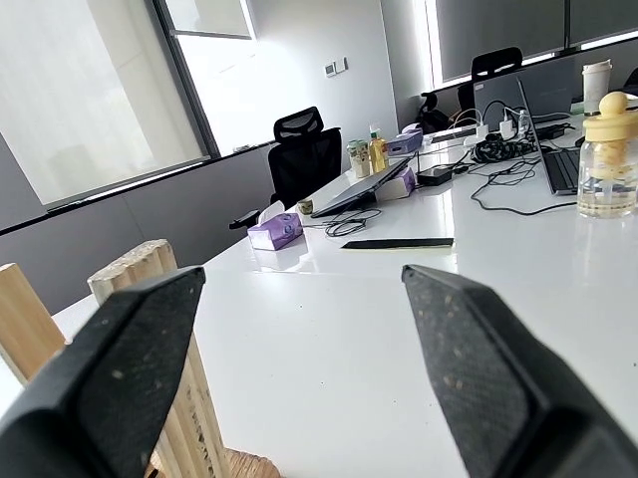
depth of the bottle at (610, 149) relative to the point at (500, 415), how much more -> The bottle at (610, 149) sits 40.0 cm further back.
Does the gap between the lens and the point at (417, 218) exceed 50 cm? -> Yes.
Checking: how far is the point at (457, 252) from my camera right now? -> 52.4 cm.
